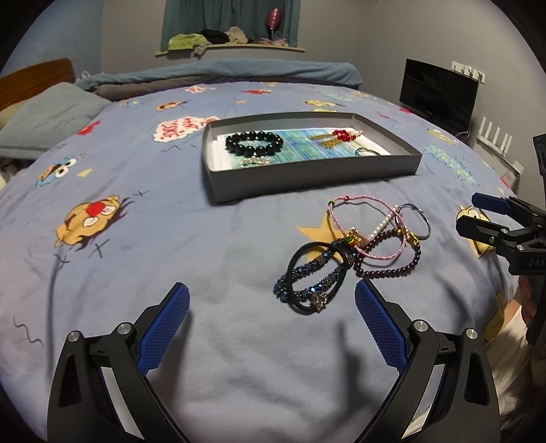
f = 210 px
Determine the additional camera distance of the spot at (297, 324) over the spot at (183, 294). In centimetres, please.
2.1 centimeters.
how much farther is the spot at (365, 55) compared to the spot at (323, 96)
Options: 200.4 centimeters | 907.9 centimeters | 94.1 centimeters | 426.6 centimeters
94.1 centimeters
Which is closer to the camera if you compare the spot at (423, 263) and the spot at (188, 140)?
Options: the spot at (188, 140) | the spot at (423, 263)
the spot at (423, 263)
i need the depth for the spot at (370, 320)
Options: 4.7 centimeters | 30.2 centimeters | 16.2 centimeters | 8.7 centimeters
8.7 centimeters
Find the real distance, not the image one, between the spot at (365, 55) and the spot at (370, 320).
Options: 272.0 centimeters | 181.5 centimeters
272.0 centimeters
Estimate the distance that separates the spot at (323, 96) and the spot at (183, 294).
Options: 40.9 centimeters | 84.1 centimeters
84.1 centimeters
